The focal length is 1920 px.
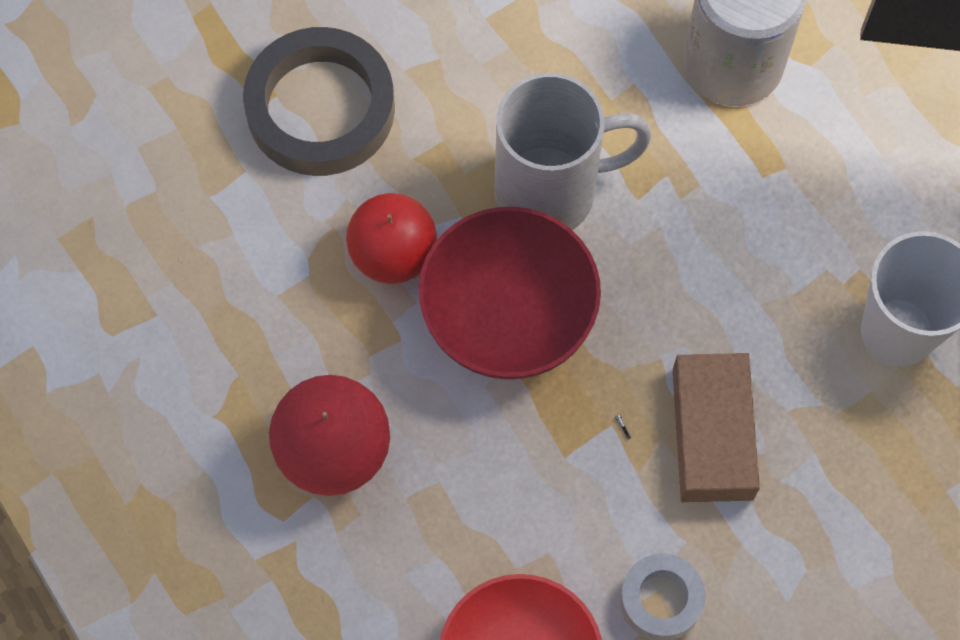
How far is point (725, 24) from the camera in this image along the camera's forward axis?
1287 millimetres

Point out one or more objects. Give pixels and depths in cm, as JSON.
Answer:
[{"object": "cup", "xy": [913, 297], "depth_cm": 132.2}]

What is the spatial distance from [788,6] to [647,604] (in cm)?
41.0

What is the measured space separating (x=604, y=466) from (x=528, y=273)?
0.481 feet

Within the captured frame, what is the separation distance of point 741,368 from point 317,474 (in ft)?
0.957

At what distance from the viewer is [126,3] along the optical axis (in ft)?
4.639

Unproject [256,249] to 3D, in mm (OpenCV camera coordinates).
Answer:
(-157, -49, 1346)

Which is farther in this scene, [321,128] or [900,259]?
[321,128]

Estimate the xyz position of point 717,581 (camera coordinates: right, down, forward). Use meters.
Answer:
(0.157, 0.172, 1.265)

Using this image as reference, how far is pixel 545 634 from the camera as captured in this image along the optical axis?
124.9cm

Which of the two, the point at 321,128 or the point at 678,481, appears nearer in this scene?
the point at 678,481

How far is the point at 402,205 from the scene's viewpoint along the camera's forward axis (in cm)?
129.9

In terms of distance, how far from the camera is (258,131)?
1.351 metres

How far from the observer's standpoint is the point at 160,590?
126.2cm

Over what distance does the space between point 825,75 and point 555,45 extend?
19.8cm

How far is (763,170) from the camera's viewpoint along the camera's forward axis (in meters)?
1.369

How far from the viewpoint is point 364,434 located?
1.231 m
